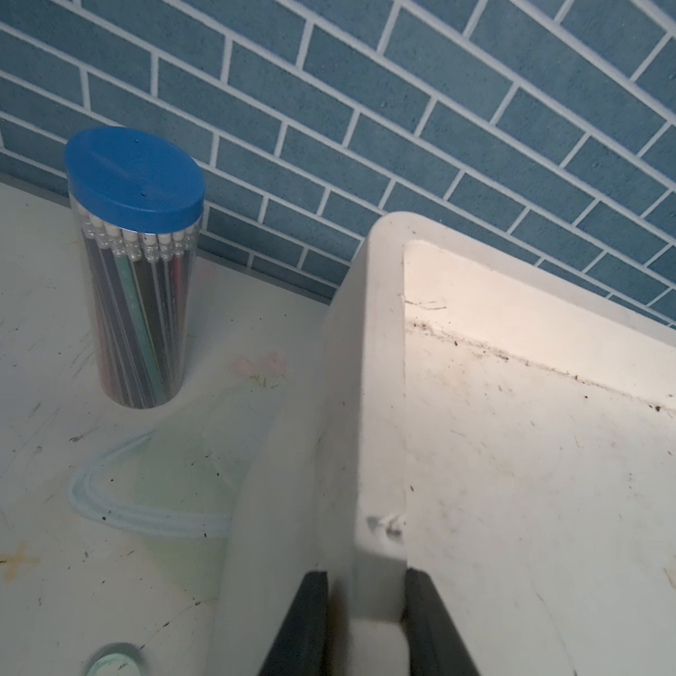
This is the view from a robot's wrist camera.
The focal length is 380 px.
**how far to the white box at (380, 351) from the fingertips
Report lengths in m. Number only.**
0.056

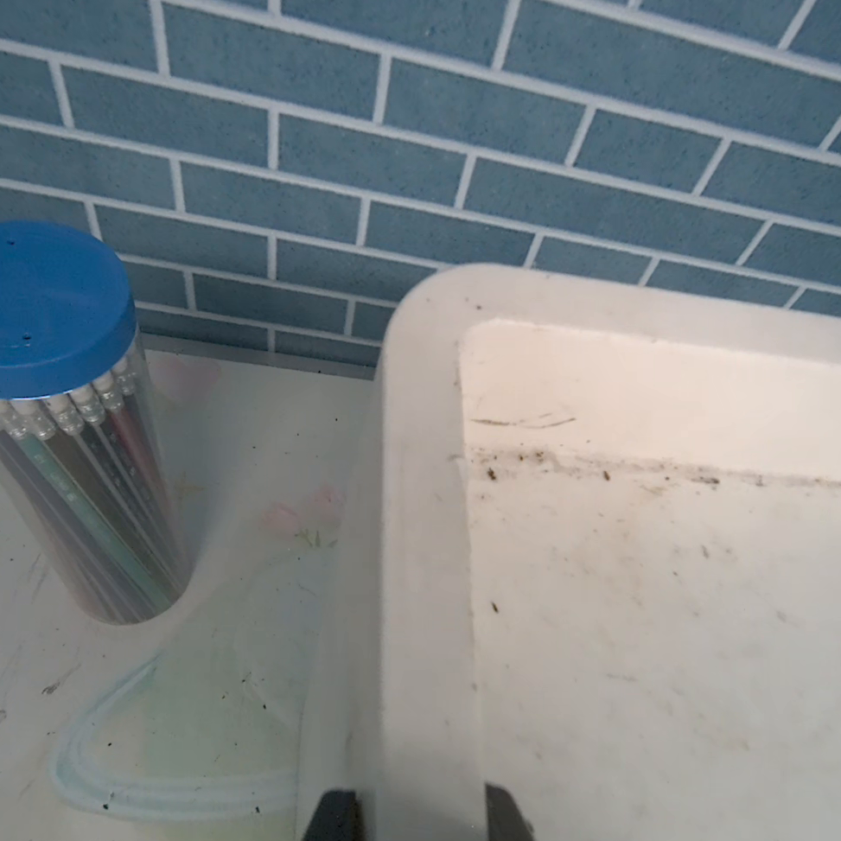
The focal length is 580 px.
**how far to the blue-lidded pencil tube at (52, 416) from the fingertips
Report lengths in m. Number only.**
0.173

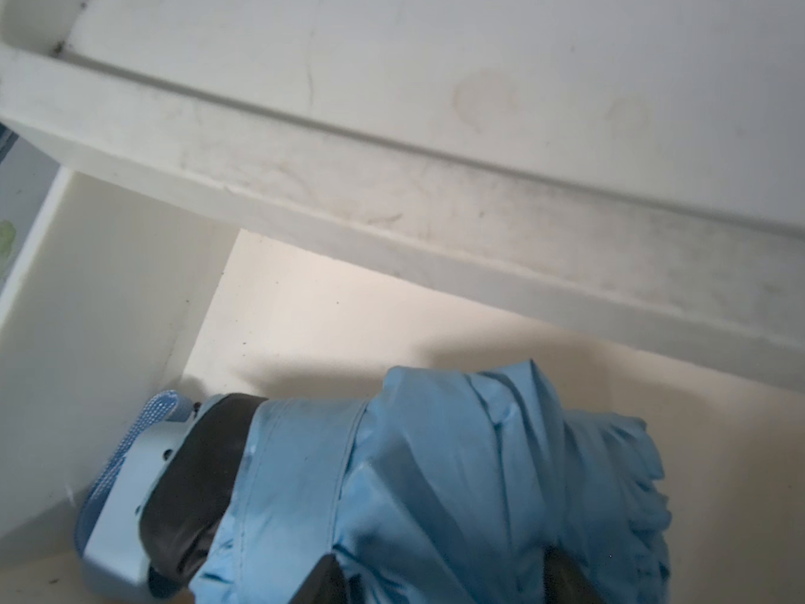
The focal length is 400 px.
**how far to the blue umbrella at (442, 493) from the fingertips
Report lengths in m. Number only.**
0.020

